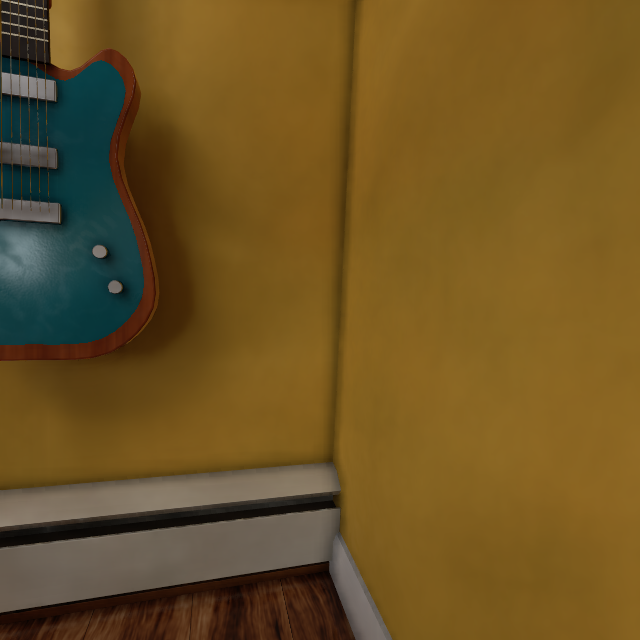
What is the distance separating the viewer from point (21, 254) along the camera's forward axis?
1.742 feet

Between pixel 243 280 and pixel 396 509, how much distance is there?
466mm

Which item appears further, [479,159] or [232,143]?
[232,143]

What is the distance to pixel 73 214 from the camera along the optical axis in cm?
54.3

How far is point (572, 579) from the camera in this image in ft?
0.89

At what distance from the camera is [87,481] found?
689 millimetres

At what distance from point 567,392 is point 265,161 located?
62.6 centimetres

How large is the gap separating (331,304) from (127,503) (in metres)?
0.52

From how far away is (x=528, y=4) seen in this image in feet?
1.04

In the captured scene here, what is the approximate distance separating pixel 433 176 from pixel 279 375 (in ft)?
1.55

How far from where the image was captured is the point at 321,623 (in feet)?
2.17

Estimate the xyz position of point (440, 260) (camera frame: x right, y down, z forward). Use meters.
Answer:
(0.138, -0.068, 0.437)

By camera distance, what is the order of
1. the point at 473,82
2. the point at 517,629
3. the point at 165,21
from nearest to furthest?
the point at 517,629 < the point at 473,82 < the point at 165,21

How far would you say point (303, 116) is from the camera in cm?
72.2

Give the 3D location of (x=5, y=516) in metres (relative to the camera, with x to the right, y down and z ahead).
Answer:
(-0.510, 0.319, 0.616)

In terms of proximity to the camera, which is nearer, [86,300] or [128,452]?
[86,300]

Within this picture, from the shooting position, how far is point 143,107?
65.0 centimetres

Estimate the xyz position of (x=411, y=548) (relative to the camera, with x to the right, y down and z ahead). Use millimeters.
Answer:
(118, 294, 488)

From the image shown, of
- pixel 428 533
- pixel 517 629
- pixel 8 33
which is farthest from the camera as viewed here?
pixel 8 33

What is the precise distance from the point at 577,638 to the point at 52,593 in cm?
76.1

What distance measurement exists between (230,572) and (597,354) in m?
0.73

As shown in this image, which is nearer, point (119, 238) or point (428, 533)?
point (428, 533)

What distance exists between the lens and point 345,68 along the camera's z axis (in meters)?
0.73
